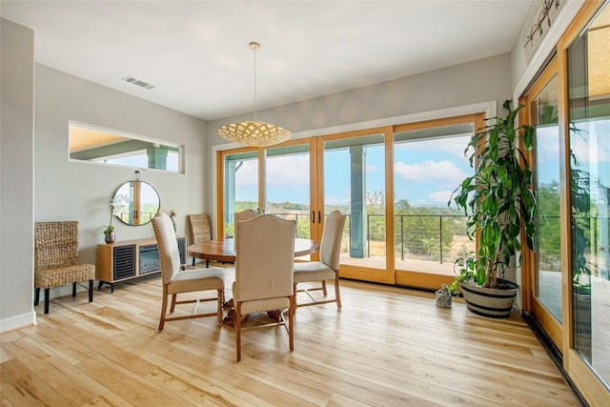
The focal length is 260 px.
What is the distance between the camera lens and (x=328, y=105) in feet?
13.6

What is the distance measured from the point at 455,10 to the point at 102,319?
4.48 m

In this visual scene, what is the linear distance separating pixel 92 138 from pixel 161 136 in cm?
101

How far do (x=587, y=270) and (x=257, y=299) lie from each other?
216cm

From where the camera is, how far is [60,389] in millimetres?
1657

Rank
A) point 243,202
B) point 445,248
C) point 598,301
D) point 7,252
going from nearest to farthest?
point 598,301, point 7,252, point 445,248, point 243,202

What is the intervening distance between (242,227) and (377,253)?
8.24ft

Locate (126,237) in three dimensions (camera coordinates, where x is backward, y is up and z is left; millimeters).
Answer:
(-4051, -532, 2773)

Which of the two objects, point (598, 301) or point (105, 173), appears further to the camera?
point (105, 173)

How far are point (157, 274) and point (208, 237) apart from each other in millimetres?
1236

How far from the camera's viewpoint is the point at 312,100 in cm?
428

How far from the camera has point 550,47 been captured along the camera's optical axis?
1.94 metres

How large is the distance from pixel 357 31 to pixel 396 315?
2.92 meters

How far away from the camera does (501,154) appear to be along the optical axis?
2.93m

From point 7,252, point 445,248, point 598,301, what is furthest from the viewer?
point 445,248

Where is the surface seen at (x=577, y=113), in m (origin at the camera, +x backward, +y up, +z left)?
(-1.67, 0.57, -1.74)

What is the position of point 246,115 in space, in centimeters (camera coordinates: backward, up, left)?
(-495, 166, 111)

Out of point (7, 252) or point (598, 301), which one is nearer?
point (598, 301)

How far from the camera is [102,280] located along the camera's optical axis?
356cm

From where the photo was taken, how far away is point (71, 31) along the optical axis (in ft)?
8.50

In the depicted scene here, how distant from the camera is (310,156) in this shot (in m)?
4.34

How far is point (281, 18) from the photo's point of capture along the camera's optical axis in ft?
7.87

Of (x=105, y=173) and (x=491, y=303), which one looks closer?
(x=491, y=303)
